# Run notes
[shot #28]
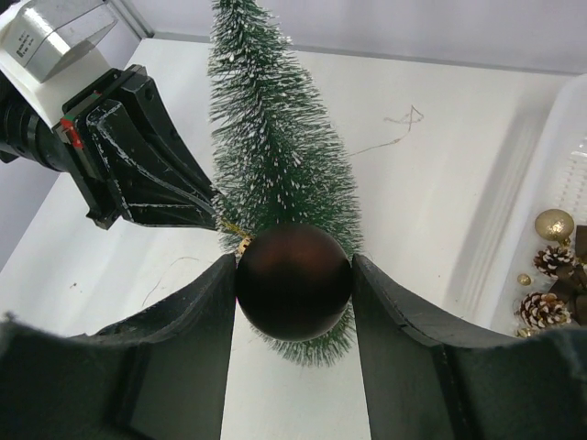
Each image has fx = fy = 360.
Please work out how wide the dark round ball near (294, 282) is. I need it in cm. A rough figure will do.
The breadth of the dark round ball near (294, 282) is about 4 cm.
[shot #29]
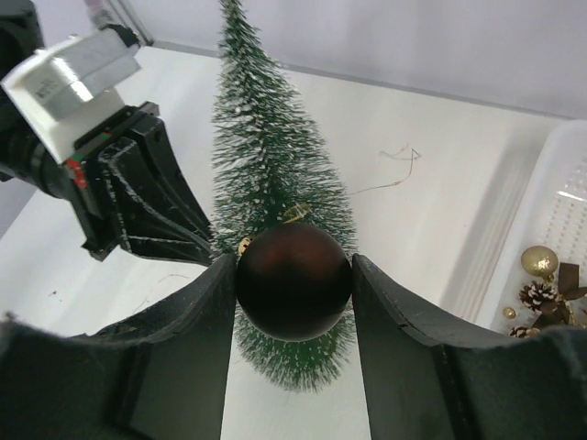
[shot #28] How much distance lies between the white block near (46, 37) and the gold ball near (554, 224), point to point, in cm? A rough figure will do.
Measured in 3D, the distance from the white block near (46, 37) to the gold ball near (554, 224) is 49 cm.
